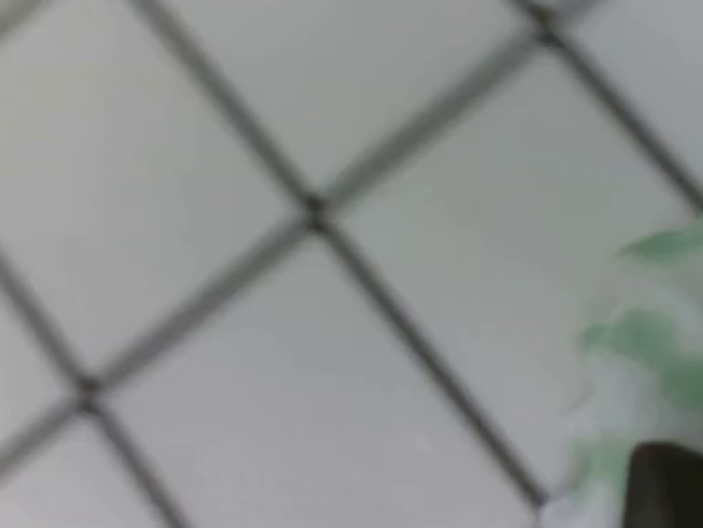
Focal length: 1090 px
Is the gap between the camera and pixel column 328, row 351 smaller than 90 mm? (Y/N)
N.
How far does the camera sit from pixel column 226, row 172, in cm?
Approx. 15 cm.
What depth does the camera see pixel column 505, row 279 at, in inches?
Approx. 6 in.
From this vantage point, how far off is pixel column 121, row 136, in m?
Approx. 0.15 m.
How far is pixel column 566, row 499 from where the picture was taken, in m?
Approx. 0.14 m.
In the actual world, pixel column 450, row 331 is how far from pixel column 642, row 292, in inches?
Approx. 1 in.
